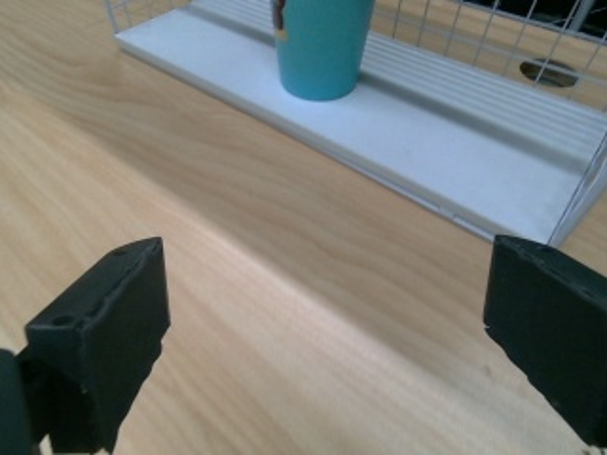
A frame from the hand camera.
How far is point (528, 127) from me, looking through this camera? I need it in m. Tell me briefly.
Along the camera's viewing axis, point (528, 127) is 0.308 m out.
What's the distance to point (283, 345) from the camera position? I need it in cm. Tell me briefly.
Relative to the camera, point (283, 345) sits at a depth of 20.1 cm.
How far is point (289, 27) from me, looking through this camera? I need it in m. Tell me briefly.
The distance between the lens and point (289, 27) is 0.285 m.
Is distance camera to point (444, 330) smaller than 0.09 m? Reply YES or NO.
NO
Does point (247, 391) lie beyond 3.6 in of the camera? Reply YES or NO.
YES
